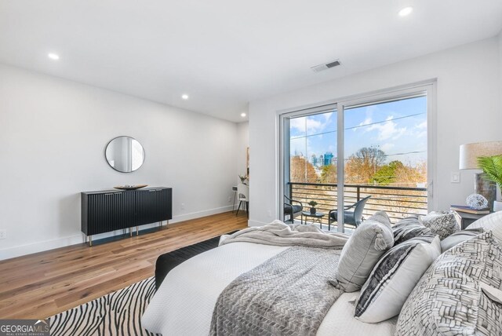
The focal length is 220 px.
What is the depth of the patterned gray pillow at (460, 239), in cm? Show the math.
Edge pixels: (440, 249), (481, 228)
Actual span ≈ 23.6 cm
Apparent span = √((481 - 440)² + (249 - 228)²) = 46 px
Depth = focal length × actual span / apparent span = 220 × 23.6 / 46 = 112.9 cm
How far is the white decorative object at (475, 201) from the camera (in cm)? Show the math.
Edge pixels: (465, 201), (487, 201)
Actual span ≈ 21.0 cm
Apparent span = 487 - 465 = 22 px
Depth = focal length × actual span / apparent span = 220 × 21.0 / 22 = 210.0 cm
